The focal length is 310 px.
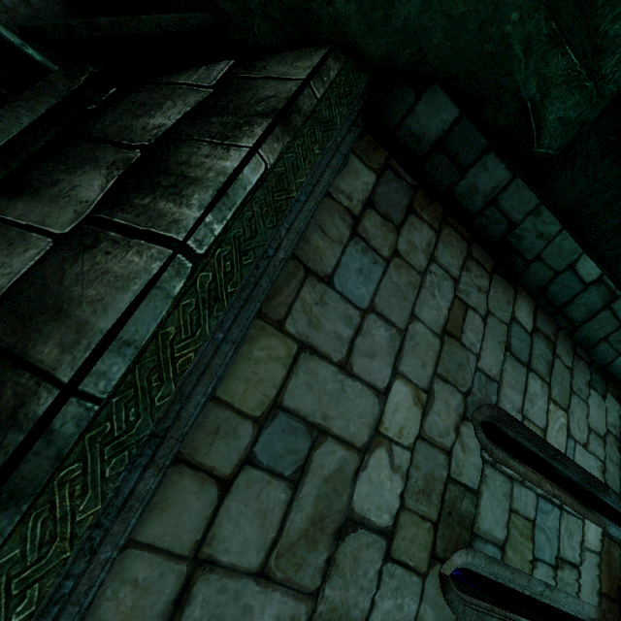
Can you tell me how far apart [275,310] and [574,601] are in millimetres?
3199

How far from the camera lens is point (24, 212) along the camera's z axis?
1.54 meters

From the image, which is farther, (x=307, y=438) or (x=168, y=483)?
(x=307, y=438)

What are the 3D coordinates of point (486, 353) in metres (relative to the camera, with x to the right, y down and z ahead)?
(1.38, 0.34, 2.44)

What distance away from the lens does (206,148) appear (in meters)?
1.58

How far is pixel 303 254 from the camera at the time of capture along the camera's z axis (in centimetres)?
181

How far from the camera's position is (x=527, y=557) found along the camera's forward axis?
221 centimetres

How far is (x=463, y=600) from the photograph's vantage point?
192 centimetres

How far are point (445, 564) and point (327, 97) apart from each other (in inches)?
114

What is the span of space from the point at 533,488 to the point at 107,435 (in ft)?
9.58

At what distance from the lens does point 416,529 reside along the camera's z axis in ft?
5.98

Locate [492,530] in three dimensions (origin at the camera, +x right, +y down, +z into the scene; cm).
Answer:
(123, 149, 211)

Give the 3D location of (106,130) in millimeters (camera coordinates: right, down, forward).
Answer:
(-1201, -1058, 1825)

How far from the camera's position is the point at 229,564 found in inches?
52.9

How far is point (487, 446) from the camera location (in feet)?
7.31

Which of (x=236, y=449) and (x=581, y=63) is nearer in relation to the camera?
(x=236, y=449)

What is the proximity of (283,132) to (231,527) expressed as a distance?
1935 mm

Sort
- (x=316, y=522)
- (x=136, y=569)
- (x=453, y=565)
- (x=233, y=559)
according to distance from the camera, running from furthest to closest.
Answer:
(x=453, y=565), (x=316, y=522), (x=233, y=559), (x=136, y=569)

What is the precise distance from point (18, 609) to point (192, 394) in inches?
29.5

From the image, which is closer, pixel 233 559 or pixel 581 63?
pixel 233 559

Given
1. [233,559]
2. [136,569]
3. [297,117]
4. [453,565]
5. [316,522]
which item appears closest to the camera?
[136,569]

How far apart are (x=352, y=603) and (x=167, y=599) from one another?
35.9 inches

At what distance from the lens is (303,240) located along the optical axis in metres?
1.83
